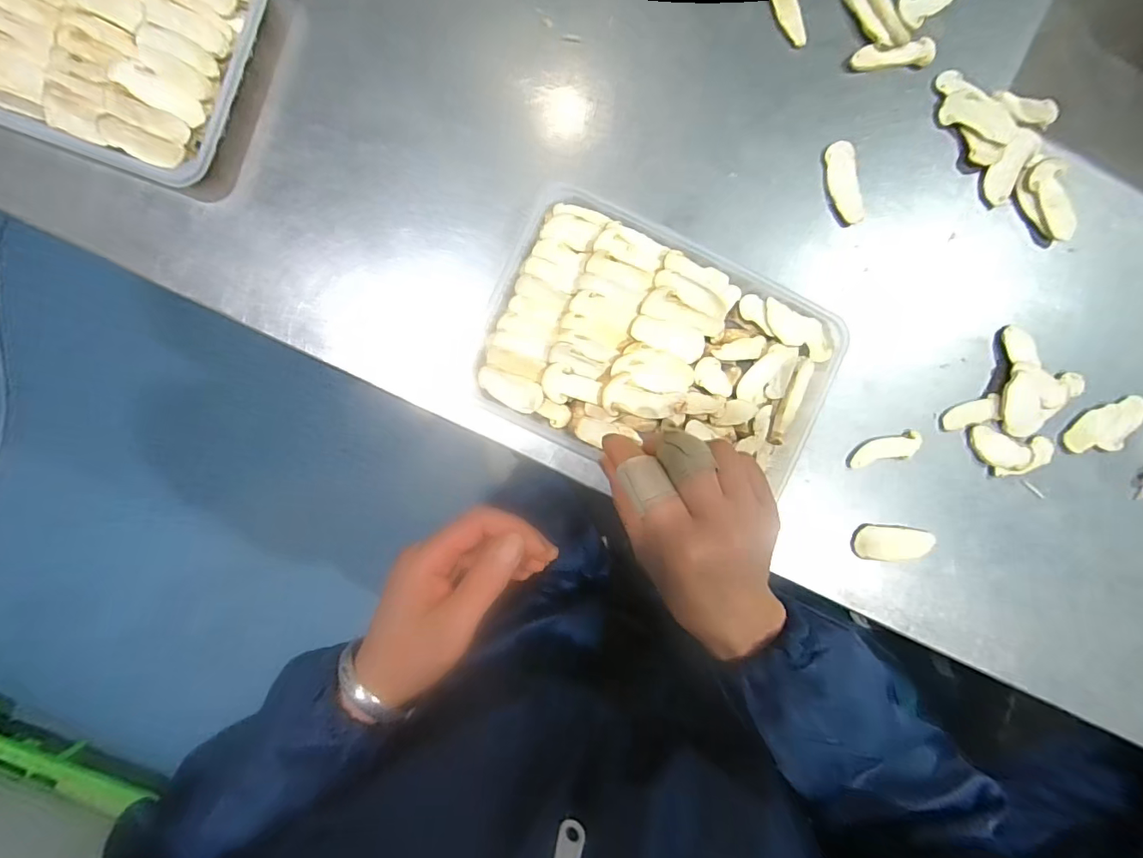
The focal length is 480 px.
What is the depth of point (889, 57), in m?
0.349
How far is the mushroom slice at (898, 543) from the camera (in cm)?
35.6
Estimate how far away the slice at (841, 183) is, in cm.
35.4
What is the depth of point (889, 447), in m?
0.352
